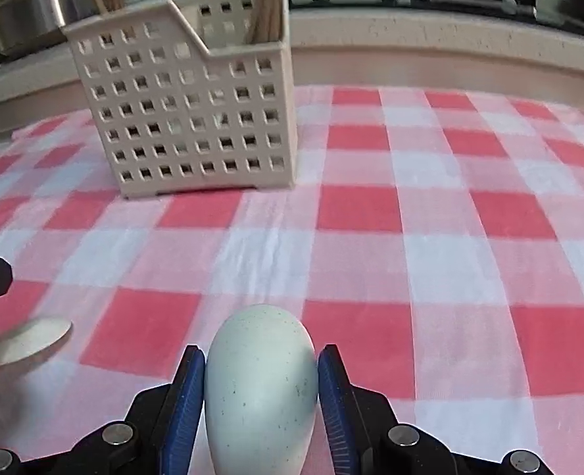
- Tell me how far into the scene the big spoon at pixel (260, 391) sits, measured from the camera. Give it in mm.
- 109 millimeters
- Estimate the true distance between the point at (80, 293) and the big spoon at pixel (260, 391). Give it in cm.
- 17.3 centimeters
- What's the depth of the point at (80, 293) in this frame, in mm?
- 229 millimeters
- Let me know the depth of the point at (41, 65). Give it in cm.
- 48.9 centimeters
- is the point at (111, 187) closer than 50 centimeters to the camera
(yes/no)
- Yes
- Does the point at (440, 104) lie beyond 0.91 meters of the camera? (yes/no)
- No
